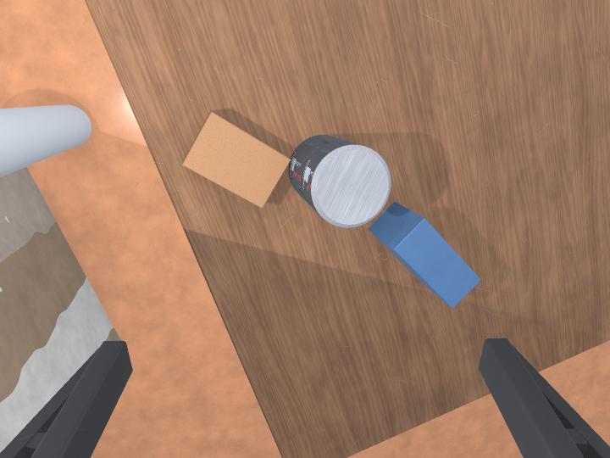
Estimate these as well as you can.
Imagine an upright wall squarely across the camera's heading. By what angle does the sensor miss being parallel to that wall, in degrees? 68
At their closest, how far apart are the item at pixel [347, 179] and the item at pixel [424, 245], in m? 0.057
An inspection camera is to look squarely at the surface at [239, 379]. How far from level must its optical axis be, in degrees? 90
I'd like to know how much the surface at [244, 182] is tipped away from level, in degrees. 0
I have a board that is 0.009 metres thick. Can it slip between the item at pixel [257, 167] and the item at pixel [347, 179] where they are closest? nope
